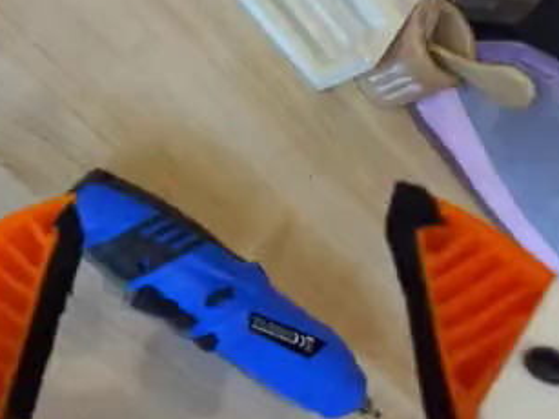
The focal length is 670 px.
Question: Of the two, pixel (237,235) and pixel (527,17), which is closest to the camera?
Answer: Looking at pixel (237,235) and pixel (527,17), what sits nearer the lens is pixel (237,235).

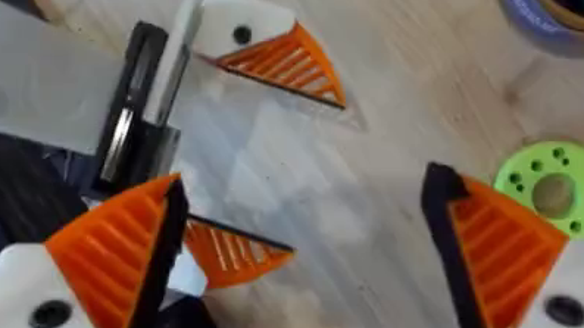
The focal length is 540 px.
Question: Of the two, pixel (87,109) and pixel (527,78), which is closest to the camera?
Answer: Looking at pixel (87,109) and pixel (527,78), what sits nearer the lens is pixel (87,109).

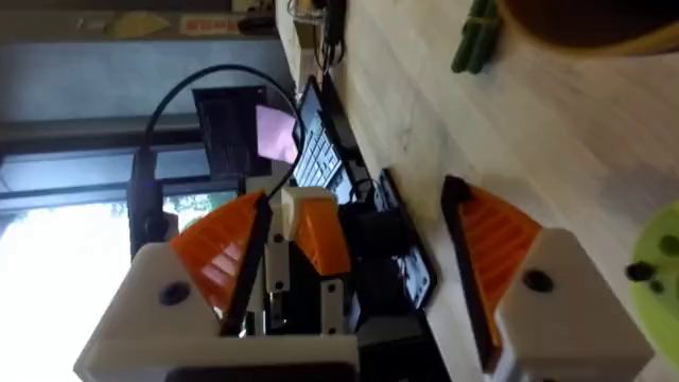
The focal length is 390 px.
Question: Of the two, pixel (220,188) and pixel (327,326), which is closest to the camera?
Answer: Looking at pixel (220,188) and pixel (327,326), what sits nearer the lens is pixel (327,326).

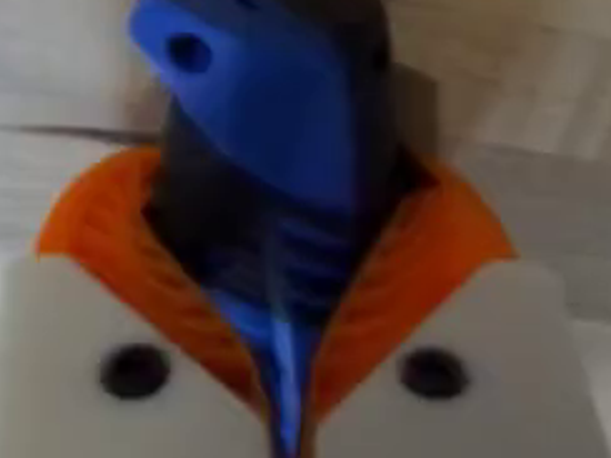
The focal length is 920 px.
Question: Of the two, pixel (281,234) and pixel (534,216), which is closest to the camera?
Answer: Looking at pixel (281,234) and pixel (534,216), what sits nearer the lens is pixel (281,234).

